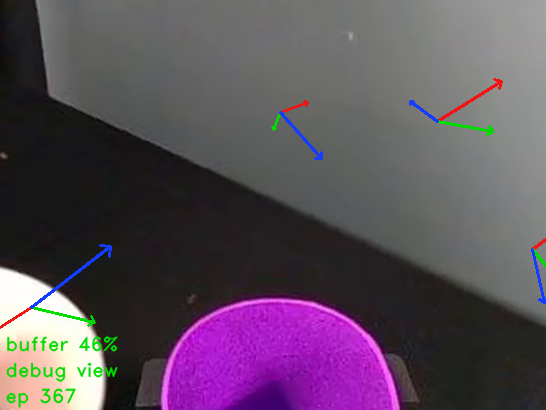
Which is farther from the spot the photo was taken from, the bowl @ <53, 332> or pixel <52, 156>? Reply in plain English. Pixel <52, 156>, it's more distant.
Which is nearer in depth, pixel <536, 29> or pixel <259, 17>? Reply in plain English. That's pixel <536, 29>.
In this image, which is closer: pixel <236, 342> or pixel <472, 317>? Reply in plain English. Pixel <236, 342> is closer to the camera.
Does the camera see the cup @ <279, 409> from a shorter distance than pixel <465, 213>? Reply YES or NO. YES
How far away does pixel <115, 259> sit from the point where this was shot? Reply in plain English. About 412 millimetres from the camera.
